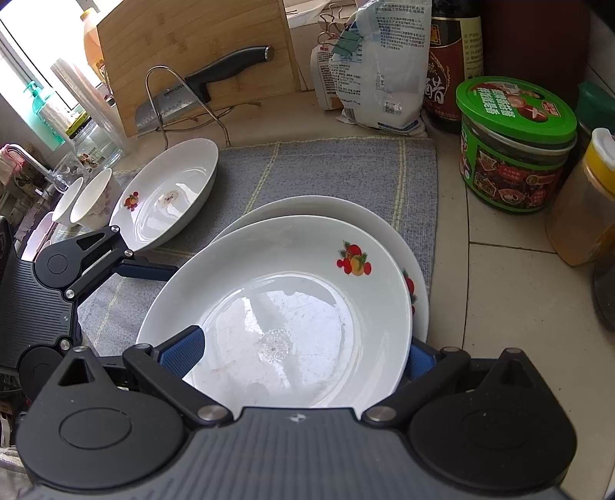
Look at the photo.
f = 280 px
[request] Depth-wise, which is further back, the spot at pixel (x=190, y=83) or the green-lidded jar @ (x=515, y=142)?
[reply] the spot at pixel (x=190, y=83)
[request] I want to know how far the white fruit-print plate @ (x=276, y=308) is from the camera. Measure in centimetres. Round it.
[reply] 17 centimeters
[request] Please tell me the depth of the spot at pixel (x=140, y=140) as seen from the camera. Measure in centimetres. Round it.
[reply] 54 centimeters
